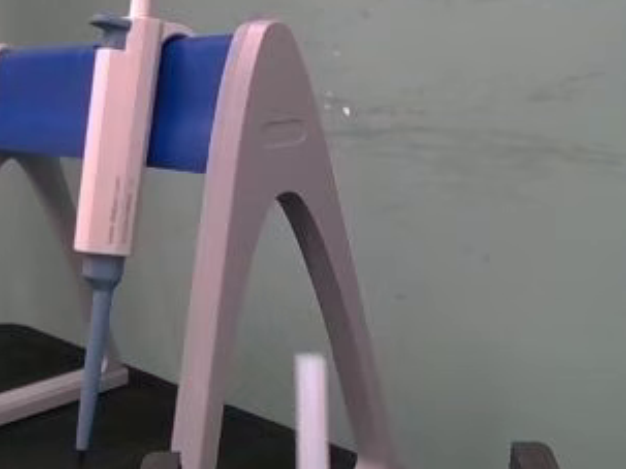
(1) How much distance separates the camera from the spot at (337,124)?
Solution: 84.1 centimeters
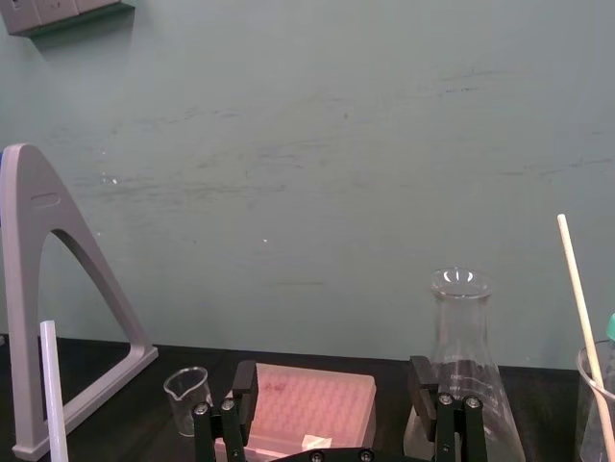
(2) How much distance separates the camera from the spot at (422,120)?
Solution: 57.2 centimeters
